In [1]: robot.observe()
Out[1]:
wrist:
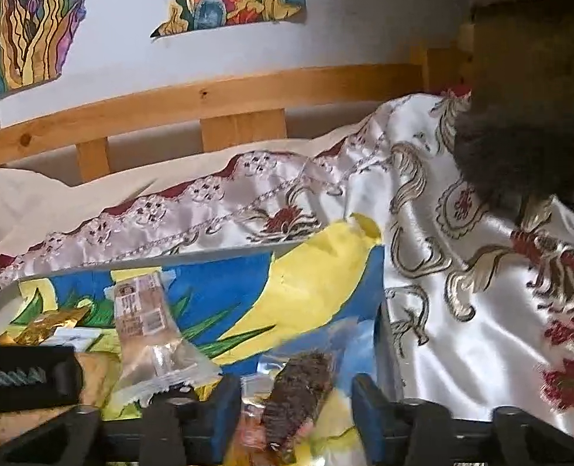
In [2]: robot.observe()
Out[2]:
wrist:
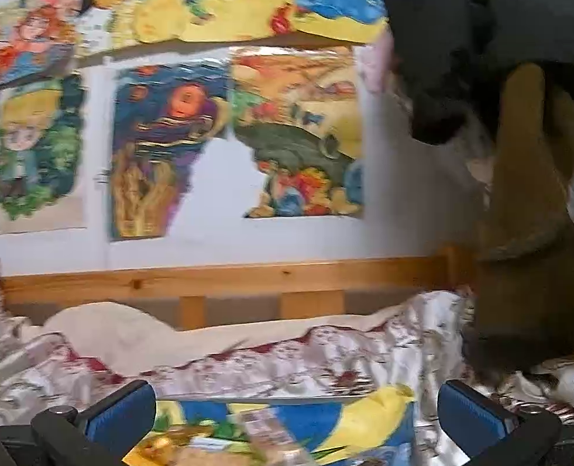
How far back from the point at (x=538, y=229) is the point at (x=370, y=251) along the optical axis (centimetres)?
47.2
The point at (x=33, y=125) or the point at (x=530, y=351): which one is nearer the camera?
point at (x=530, y=351)
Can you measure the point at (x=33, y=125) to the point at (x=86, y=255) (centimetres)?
33.5
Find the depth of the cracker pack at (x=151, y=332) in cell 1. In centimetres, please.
23.8
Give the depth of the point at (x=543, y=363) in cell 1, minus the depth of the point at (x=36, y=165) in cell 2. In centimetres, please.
-66.6
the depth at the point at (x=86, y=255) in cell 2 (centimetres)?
85.3
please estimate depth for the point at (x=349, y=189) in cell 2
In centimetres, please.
86.5
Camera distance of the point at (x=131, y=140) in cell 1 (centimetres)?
58.9
